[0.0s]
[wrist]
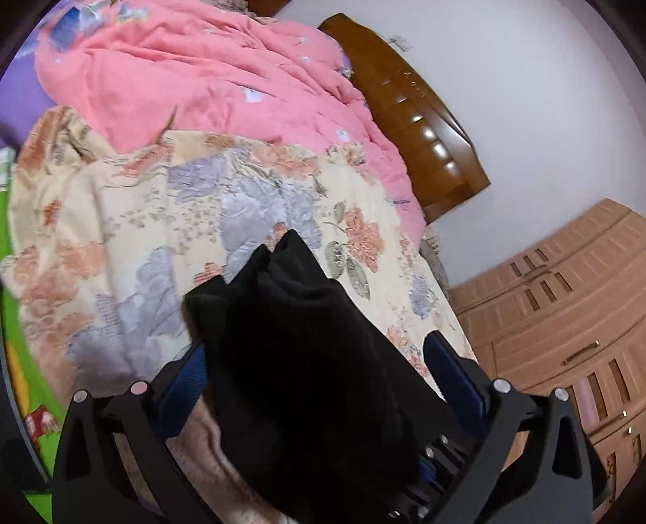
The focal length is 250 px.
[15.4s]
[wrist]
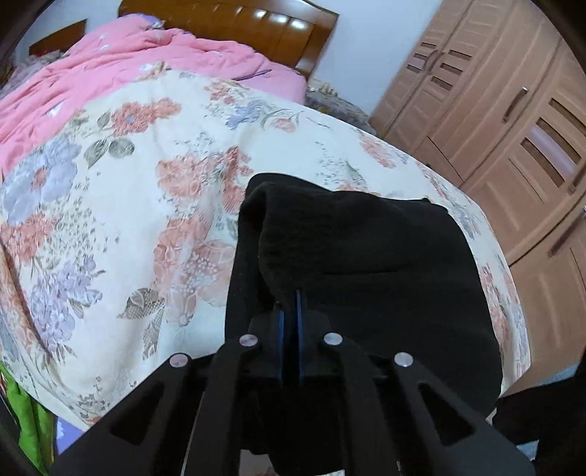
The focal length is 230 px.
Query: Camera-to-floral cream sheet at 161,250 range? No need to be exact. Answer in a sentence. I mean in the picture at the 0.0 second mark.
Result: The floral cream sheet at 161,250 has a depth from the camera of 12 cm.
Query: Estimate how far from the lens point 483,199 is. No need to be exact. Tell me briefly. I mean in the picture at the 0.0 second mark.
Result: Along the camera's viewing axis, point 483,199 is 149 cm out.
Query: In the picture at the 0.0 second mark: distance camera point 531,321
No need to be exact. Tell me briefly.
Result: Point 531,321 appears at a camera distance of 94 cm.
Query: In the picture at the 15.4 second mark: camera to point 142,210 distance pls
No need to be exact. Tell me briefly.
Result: In camera coordinates, point 142,210 has a depth of 17 cm.
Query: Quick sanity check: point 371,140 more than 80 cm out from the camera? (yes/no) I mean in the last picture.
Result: no
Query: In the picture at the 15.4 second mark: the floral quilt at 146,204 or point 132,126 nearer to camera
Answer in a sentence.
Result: Of the floral quilt at 146,204 and point 132,126, nearest the camera position is the floral quilt at 146,204.
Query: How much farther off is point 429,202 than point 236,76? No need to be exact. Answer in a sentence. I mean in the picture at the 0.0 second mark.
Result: Subtracting the depth of point 236,76 from that of point 429,202 gives 114 cm.
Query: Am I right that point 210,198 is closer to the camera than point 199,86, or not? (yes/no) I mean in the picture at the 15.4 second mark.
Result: yes
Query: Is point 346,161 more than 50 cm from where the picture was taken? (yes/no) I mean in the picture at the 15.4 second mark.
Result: no
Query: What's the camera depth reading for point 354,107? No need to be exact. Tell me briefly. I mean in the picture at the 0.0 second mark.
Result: From the lens, point 354,107 is about 111 cm away.
